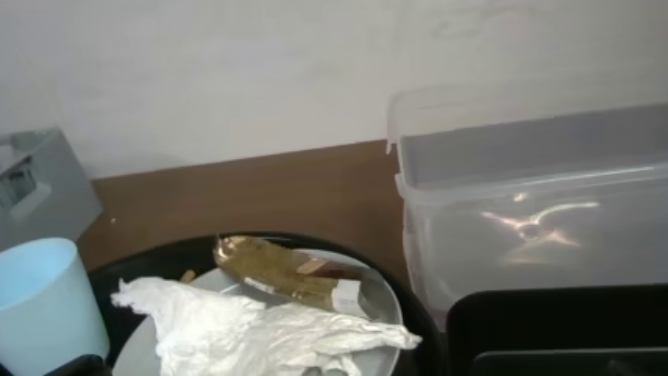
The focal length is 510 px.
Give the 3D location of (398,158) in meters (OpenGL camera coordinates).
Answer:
(0.048, 0.022, -0.372)

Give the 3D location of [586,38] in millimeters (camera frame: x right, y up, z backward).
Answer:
(277, 165, -548)

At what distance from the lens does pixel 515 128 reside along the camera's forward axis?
437mm

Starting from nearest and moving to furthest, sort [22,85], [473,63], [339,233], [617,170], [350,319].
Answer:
[617,170] < [350,319] < [339,233] < [473,63] < [22,85]

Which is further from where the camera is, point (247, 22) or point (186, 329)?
point (247, 22)

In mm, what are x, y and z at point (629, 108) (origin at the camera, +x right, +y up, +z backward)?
(255, 69, -428)

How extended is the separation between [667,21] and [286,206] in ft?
1.484

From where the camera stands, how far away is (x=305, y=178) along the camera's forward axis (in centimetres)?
57.1

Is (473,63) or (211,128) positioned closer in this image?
(473,63)

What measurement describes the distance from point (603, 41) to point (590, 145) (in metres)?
0.175

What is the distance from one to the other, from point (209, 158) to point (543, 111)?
1.346ft

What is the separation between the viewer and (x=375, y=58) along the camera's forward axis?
22.81 inches

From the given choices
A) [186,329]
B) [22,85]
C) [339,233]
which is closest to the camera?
[186,329]

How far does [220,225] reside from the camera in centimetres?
51.5

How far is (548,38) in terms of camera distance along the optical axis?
55.2 cm

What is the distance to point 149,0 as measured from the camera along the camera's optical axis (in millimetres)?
571

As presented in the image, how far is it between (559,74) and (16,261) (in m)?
0.552

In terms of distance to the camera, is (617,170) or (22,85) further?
(22,85)

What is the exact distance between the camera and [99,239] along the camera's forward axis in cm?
53.9

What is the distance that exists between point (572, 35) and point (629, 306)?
369mm

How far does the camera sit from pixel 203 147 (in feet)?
2.139

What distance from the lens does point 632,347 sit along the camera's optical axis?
28.7cm

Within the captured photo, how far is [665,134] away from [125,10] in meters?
0.567
